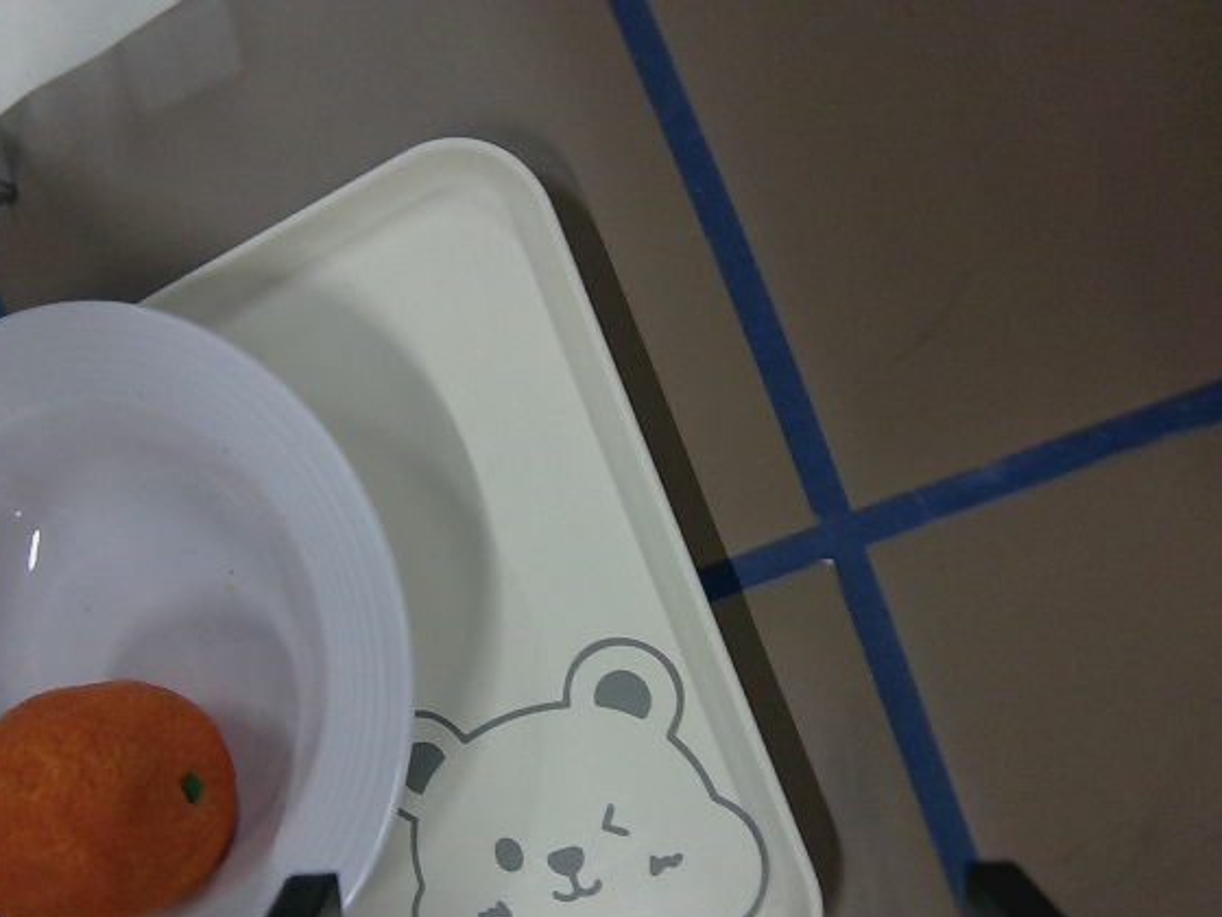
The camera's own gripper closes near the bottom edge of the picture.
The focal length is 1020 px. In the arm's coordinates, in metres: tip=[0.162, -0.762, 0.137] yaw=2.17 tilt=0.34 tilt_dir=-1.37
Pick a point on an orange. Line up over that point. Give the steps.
Orange: at (92, 802)
Where the gripper would land: (756, 736)
Gap right in the image ≈ -0.174 m
Gap up in the image ≈ -0.013 m
Image right, in the arm's axes = (cos(yaw), sin(yaw)) = (cos(2.17), sin(2.17)) = (-0.564, 0.826)
Image up, in the arm's axes = (-sin(yaw), cos(yaw)) = (-0.826, -0.564)
Move = gap right × image right + gap up × image up = -0.174 × (-0.564, 0.826) + (-0.013) × (-0.826, -0.564) = (0.109, -0.136) m
Goal = tip + move = (0.162, -0.762) + (0.109, -0.136) = (0.271, -0.898) m
Distance to move = √(0.109² + (-0.136)²) = 0.174 m
Lined up to begin with (within 0.02 m)? 0.174 ≥ 0.02, so no
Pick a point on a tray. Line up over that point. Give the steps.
Tray: at (592, 878)
Where the gripper would land: (756, 736)
Gap right in the image ≈ -0.051 m
Gap up in the image ≈ -0.045 m
Image right, in the arm's axes = (cos(yaw), sin(yaw)) = (cos(2.17), sin(2.17)) = (-0.564, 0.826)
Image up, in the arm's axes = (-sin(yaw), cos(yaw)) = (-0.826, -0.564)
Move = gap right × image right + gap up × image up = -0.051 × (-0.564, 0.826) + (-0.045) × (-0.826, -0.564) = (0.066, -0.017) m
Goal = tip + move = (0.162, -0.762) + (0.066, -0.017) = (0.228, -0.779) m
Distance to move = √(0.066² + (-0.017)²) = 0.068 m
Lined up to begin with (within 0.02 m)? 0.068 ≥ 0.02, so no
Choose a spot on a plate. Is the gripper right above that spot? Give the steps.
Plate: at (108, 501)
Where the gripper would land: (756, 736)
Gap right in the image ≈ -0.212 m
Gap up in the image ≈ 0.073 m
Image right, in the arm's axes = (cos(yaw), sin(yaw)) = (cos(2.17), sin(2.17)) = (-0.564, 0.826)
Image up, in the arm's axes = (-sin(yaw), cos(yaw)) = (-0.826, -0.564)
Move = gap right × image right + gap up × image up = -0.212 × (-0.564, 0.826) + 0.073 × (-0.826, -0.564) = (0.059, -0.216) m
Goal = tip + move = (0.162, -0.762) + (0.059, -0.216) = (0.221, -0.978) m
Distance to move = √(0.059² + (-0.216)²) = 0.224 m
Lined up (within 0.02 m)? 0.224 ≥ 0.02, so no
